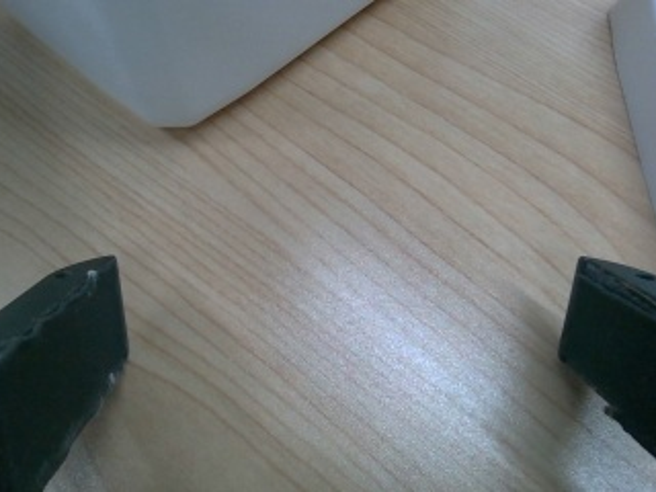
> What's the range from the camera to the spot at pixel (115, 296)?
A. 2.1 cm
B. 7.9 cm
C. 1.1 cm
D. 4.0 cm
B
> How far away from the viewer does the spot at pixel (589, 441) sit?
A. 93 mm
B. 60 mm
A
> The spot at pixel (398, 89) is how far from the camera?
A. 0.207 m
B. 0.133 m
B
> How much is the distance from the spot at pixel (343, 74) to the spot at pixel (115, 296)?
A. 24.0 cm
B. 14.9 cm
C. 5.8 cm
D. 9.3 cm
D
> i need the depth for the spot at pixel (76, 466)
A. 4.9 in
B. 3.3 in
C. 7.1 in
B
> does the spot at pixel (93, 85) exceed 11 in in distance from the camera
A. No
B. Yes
A
